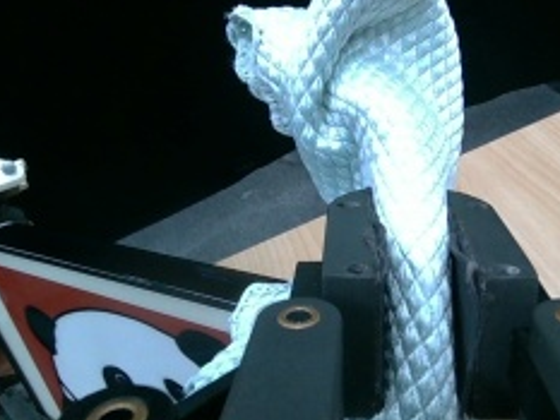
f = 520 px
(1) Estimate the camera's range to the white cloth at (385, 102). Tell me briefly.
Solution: Approximately 0.104 m.
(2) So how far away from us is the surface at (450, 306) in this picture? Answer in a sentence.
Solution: The depth is 0.085 m.
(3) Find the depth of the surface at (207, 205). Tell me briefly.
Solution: Close to 1.492 m.
